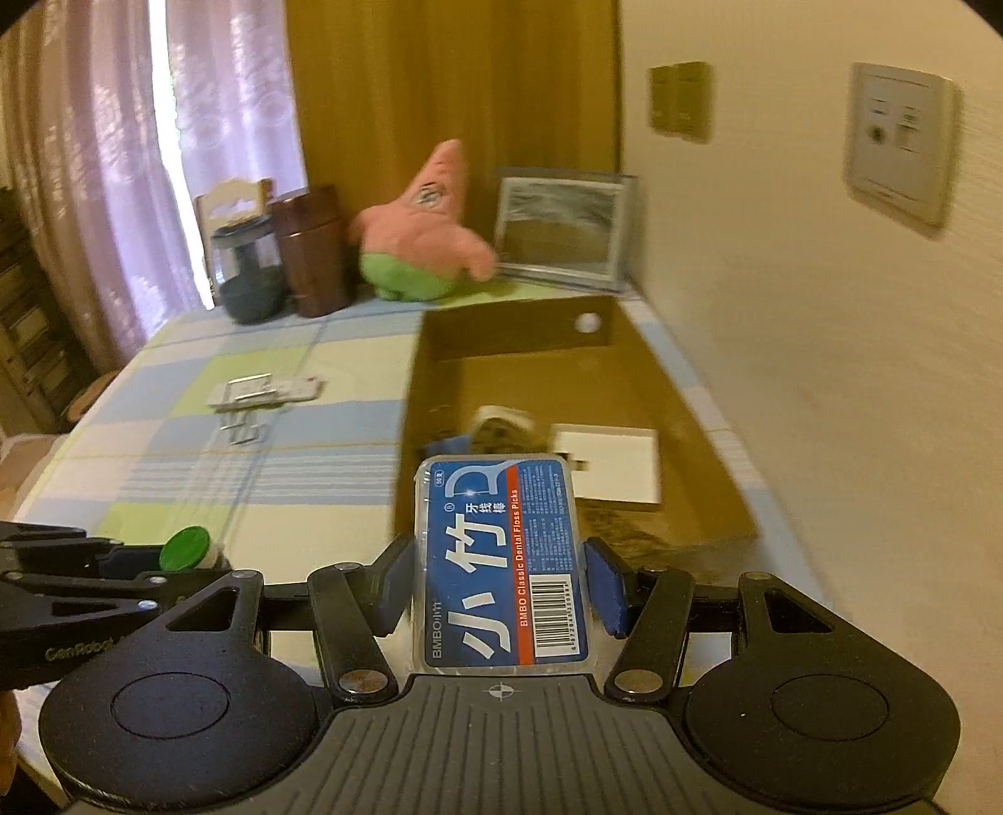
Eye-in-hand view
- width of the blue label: 4.2 centimetres
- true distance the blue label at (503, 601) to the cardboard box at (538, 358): 41.6 centimetres
